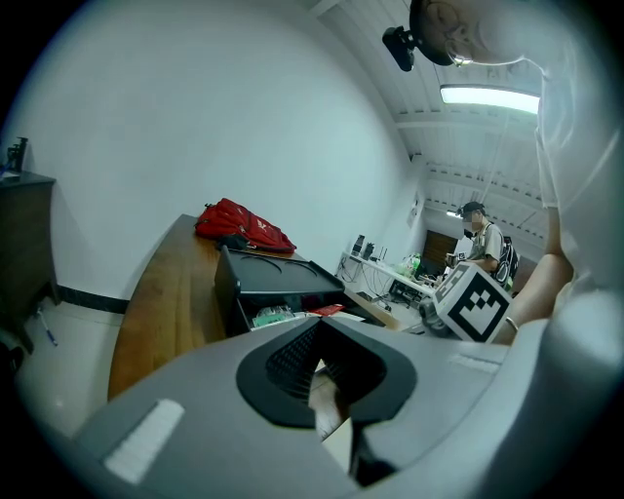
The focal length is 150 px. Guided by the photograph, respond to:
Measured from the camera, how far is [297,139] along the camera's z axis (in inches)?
34.95

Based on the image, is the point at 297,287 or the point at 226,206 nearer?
the point at 297,287

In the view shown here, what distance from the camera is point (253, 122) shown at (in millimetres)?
671

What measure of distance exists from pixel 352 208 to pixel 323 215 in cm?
42.5

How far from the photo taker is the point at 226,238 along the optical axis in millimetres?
462

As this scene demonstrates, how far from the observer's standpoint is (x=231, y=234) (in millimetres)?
518

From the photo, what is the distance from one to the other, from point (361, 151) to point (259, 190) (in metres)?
1.13

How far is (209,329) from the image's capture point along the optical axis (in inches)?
6.58

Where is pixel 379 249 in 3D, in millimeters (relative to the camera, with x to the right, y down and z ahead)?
(1025, 16, 2199)

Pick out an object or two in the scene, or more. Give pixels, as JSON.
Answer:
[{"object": "ceiling strip lamp", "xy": [487, 95]}]

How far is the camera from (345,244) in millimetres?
1677

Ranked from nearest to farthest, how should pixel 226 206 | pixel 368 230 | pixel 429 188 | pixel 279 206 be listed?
pixel 226 206 < pixel 279 206 < pixel 368 230 < pixel 429 188

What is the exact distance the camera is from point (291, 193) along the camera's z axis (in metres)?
1.02

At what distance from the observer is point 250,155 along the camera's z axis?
0.75m

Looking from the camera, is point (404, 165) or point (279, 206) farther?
point (404, 165)

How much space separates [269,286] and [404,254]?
327.5 centimetres

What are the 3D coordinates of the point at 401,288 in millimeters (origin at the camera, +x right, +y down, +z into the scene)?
(2046, 947, 3122)

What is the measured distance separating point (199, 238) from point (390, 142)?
2.33 metres
